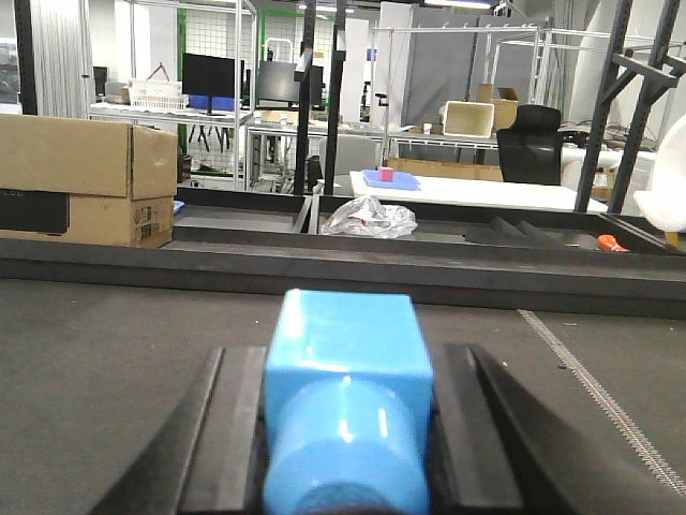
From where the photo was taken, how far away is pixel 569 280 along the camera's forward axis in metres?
0.961

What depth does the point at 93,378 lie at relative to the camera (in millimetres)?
678

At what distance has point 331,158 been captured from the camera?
1899mm

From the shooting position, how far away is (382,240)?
1.178 metres

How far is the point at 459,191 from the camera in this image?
7.248ft

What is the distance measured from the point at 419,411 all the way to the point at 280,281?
87.3 cm

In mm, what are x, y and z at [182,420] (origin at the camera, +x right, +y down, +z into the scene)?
(-27, 30, 90)

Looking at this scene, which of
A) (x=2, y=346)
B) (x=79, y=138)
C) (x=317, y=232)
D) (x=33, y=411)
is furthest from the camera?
(x=317, y=232)

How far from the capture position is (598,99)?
1.833 meters

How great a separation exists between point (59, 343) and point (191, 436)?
0.771m

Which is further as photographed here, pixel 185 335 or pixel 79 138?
pixel 79 138

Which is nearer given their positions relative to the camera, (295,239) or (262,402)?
(262,402)

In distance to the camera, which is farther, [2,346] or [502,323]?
[502,323]

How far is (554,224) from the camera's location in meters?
1.852

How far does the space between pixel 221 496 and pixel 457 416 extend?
4.0cm

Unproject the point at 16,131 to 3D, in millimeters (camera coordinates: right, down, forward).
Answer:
(-549, -183, 896)

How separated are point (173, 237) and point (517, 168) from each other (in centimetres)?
201.2

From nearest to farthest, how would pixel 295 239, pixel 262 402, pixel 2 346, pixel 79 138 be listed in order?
1. pixel 262 402
2. pixel 2 346
3. pixel 79 138
4. pixel 295 239

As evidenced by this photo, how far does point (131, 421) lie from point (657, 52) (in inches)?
76.35

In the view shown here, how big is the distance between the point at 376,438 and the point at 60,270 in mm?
998

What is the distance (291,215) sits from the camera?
5.794 feet

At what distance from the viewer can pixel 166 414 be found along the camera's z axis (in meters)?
0.619

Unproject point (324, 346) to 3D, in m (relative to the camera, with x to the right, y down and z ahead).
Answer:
(-0.003, 0.019, 0.095)
